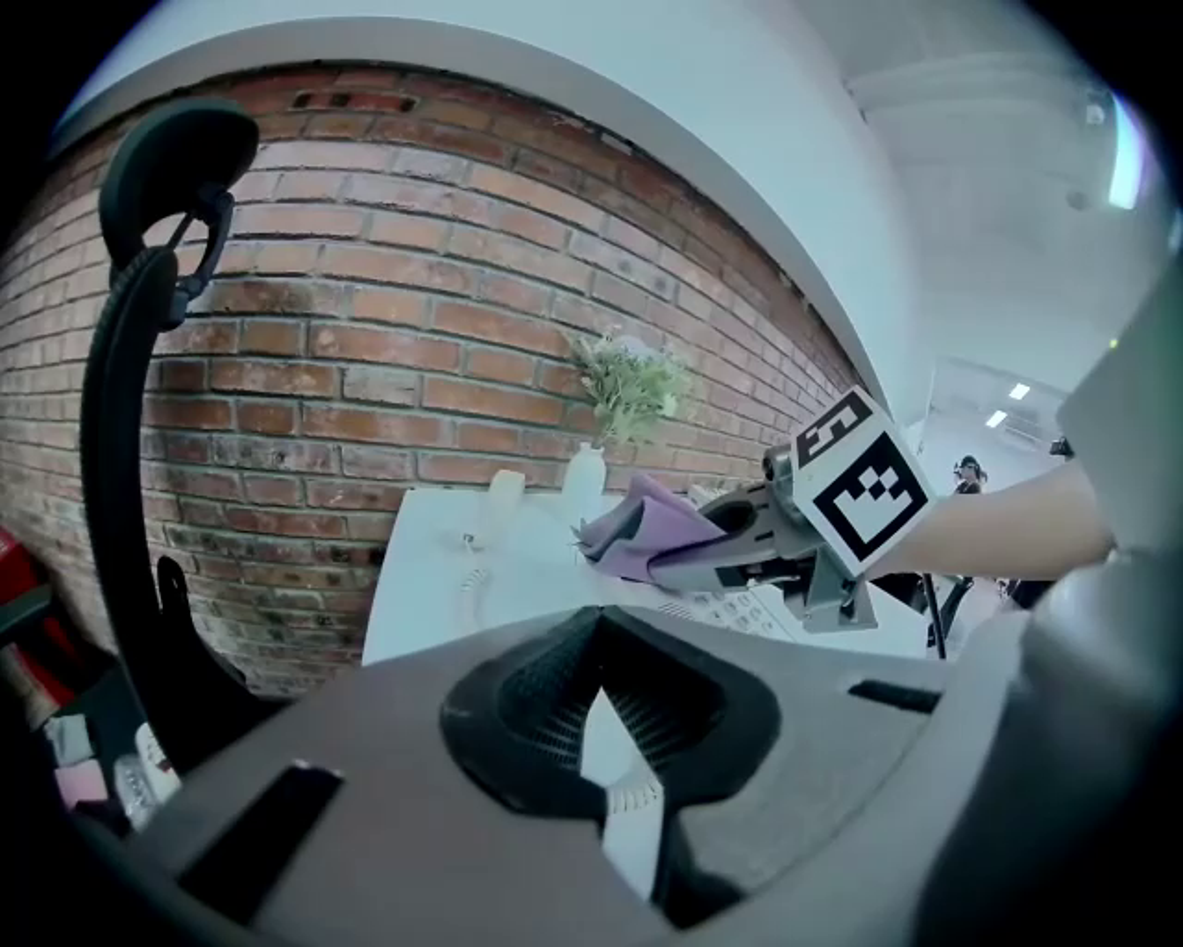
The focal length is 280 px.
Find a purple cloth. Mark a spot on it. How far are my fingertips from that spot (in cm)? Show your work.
Where the fingertips would meet: pixel (613, 599), depth ≈ 11.0 cm
Purple cloth: pixel (651, 524), depth ≈ 19.6 cm
Forward = object depth − fingertip depth = 19.6 − 11.0 = 8.6 cm
Right of the fingertips ≈ 3.3 cm
Down from the fingertips ≈ -1.5 cm
Straight-line distance = √(forward² + right² + down²) = √(8.6² + 3.3² + (-1.5)²) = 9.3 cm
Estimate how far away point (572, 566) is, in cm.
32.9
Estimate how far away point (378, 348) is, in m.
0.325
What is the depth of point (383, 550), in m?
0.420
